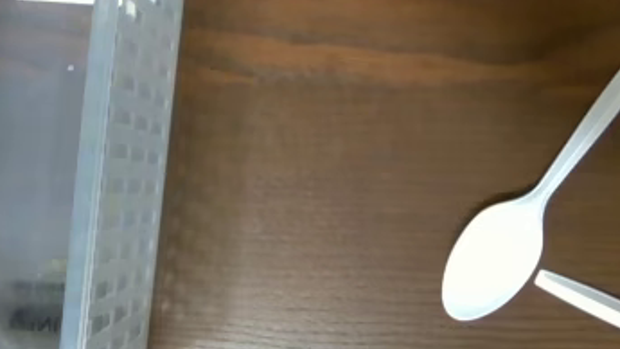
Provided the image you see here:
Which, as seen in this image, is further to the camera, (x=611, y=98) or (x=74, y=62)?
(x=74, y=62)

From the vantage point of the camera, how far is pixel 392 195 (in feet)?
0.917

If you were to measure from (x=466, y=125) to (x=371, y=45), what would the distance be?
0.196 feet

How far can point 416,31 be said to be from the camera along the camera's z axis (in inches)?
11.11

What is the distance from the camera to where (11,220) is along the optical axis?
301 millimetres

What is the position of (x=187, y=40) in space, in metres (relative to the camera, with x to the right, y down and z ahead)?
(-0.059, -0.066, 0.297)

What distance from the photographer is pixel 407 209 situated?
0.278 m

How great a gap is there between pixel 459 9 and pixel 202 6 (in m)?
0.126

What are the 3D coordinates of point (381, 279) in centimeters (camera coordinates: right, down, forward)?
(3.5, 5.1, 27.8)

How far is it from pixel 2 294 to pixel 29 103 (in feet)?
0.314

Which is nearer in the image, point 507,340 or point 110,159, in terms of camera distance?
point 110,159

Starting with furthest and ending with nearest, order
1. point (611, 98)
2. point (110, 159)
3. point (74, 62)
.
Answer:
1. point (74, 62)
2. point (611, 98)
3. point (110, 159)

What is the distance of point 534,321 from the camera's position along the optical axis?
0.267m

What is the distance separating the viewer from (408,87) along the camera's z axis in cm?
28.1

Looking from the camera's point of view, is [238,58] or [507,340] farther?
[238,58]

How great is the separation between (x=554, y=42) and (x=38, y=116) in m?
0.255

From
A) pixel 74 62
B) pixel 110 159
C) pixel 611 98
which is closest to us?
pixel 110 159

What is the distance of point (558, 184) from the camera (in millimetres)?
268

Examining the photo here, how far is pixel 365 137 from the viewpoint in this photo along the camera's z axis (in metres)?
0.283

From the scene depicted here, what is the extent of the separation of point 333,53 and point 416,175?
72 mm

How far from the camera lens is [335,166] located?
0.284 metres

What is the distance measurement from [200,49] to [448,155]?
5.20 inches

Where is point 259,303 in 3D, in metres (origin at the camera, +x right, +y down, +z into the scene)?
(-0.024, 0.063, 0.285)
